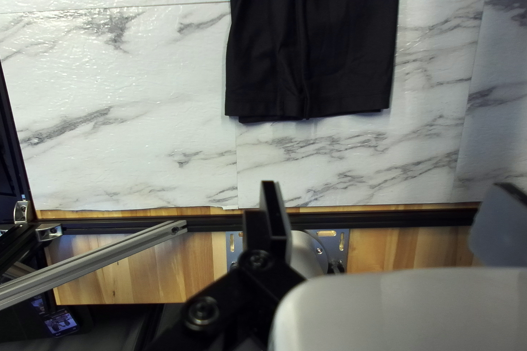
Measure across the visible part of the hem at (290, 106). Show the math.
Actual size ~ 21.2 cm
Endpoints: (224, 108), (389, 105)
Size in the image = sqrt((389 - 224)**2 + (108 - 105)**2) = 165 px
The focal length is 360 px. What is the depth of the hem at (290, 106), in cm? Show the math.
Depth = focal length * actual size / size in the image = 360 * 21.2 / 165 = 46.3 cm
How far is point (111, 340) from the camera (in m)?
1.02
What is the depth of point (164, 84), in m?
0.48
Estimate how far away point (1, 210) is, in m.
0.77
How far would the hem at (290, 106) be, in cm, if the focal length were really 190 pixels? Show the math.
Depth = focal length * actual size / size in the image = 190 * 21.2 / 165 = 24.4 cm
